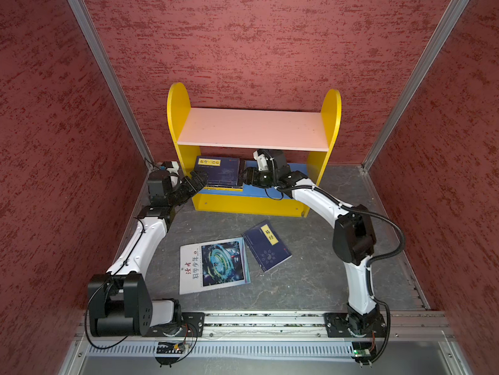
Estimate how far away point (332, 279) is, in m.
0.86
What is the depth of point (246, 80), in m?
0.92
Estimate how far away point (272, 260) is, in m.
0.89
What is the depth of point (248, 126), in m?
0.80
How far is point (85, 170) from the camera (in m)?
0.78
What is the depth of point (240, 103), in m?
1.00
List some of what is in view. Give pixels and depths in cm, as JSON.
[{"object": "white science magazine", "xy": [210, 265], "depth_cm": 88.0}]
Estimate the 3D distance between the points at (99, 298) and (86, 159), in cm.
55.3
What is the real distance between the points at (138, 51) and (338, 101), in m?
0.75
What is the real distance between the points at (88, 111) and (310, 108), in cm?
87.7
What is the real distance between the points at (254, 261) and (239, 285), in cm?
10.7
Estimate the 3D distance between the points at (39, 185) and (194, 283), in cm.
56.2
